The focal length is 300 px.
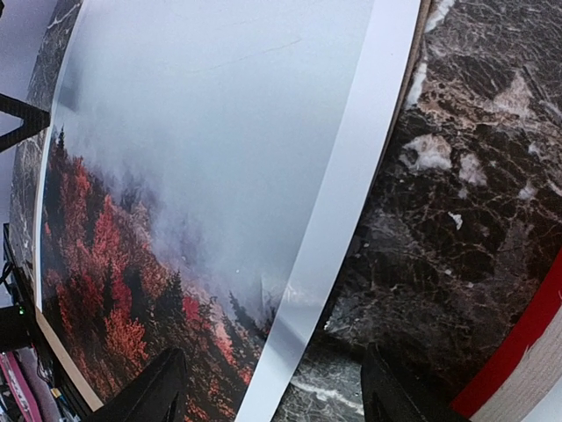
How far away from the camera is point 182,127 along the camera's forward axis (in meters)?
0.132

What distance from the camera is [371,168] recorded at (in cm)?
9.0

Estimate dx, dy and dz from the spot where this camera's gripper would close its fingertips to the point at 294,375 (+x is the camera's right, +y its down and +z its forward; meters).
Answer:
(0.008, 0.015, 0.017)

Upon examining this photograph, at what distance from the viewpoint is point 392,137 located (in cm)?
9.0

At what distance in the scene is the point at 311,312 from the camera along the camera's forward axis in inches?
3.99

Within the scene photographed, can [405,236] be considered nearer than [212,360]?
Yes

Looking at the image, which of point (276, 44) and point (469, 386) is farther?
point (276, 44)

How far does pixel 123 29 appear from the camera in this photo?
0.163 m

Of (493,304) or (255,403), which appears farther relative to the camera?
(255,403)

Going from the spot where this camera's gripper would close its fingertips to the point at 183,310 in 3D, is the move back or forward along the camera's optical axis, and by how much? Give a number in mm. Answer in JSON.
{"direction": "forward", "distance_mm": 42}

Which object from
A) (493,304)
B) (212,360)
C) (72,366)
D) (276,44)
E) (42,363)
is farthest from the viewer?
(42,363)

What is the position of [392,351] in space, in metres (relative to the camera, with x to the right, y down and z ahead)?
(0.042, 0.048, 0.091)

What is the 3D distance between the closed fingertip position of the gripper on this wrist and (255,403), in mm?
40

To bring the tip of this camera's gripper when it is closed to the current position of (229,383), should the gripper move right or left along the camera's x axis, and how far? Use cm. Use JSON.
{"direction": "left", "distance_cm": 2.0}

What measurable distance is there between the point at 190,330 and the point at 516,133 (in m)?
0.154

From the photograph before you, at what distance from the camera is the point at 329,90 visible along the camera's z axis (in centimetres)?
9.6

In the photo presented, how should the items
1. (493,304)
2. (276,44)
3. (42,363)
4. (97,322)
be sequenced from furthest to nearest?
(42,363) → (97,322) → (276,44) → (493,304)

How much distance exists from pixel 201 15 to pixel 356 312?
150 mm

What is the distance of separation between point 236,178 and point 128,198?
7.7 cm

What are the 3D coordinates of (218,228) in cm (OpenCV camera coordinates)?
(-2.2, 0.7, 12.2)

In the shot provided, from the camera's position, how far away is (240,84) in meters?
0.114

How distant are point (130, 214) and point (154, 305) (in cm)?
5.2

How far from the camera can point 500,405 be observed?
62 mm

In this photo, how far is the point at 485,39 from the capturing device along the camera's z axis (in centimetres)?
7.0

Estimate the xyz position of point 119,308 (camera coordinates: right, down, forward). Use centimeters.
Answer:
(-9.6, 6.1, 16.6)

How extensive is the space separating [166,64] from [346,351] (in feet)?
0.513

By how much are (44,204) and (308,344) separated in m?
0.276
